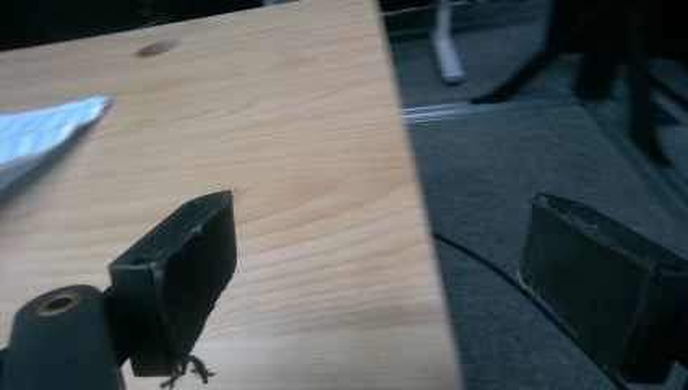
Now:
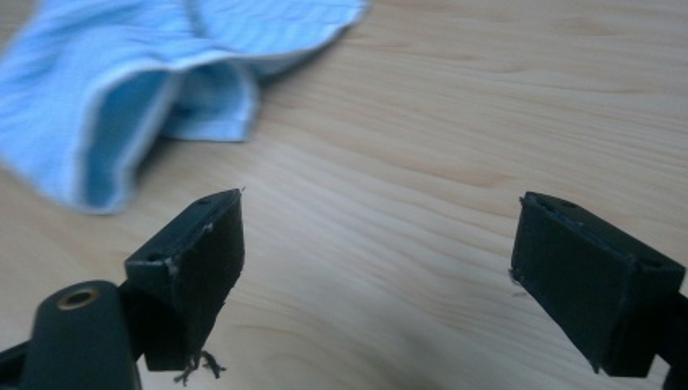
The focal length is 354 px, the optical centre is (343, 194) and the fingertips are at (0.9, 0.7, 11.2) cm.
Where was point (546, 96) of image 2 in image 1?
[272, 118]
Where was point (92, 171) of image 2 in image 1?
out of view
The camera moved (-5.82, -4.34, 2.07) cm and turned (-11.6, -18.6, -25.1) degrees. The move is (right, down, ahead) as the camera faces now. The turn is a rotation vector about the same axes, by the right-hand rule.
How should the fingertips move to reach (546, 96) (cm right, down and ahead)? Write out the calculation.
Same point in image 1: (272, 118)
Lens distortion: small
Without the rotation = (272, 118) rotated by (11.6, 18.6, 25.1) degrees = (442, 40)
Shift in x = 442 - 546 = -104 px
Pixels from centre = 442 - 343 = 99 px
Depth = (focal length * move right - pixels from centre * move ahead) / shift = (354 * (-5.82) - 99 * 2.07) / (-104) = (-2060.28 - 204.93) / (-104) = -2265.21 / (-104) = 21.8 cm
Right of the camera = (x - centre x) * depth / focal length = (546 - 343) * 21.8 / 354 = 12.5 cm
Down from the camera = (y - centre y) * depth / focal length = (96 - 194) * 21.8 / 354 = -6.0 cm
From the fingertips = (right, down, depth) - fingertips = (12.5, -6.0, 21.8) - (0.9, 0.7, 11.2) = (11.6, -6.7, 10.6) cm
Between the fingers? no
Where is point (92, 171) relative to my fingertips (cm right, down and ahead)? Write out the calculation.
Same point in image 1: out of view, so can't triangulate
Depth ≈ 18.7 cm
Right of the camera = (x - centre x) * depth / focal length = (92 - 343) * 18.7 / 354 = -13.3 cm
Down from the camera = (y - centre y) * depth / focal length = (171 - 194) * 18.7 / 354 = -1.2 cm
From the fingertips = (right, down, depth) - fingertips = (-13.3, -1.2, 18.7) - (0.9, 0.7, 11.2) = (-14.2, -1.9, 7.5) cm
Between the fingers? no
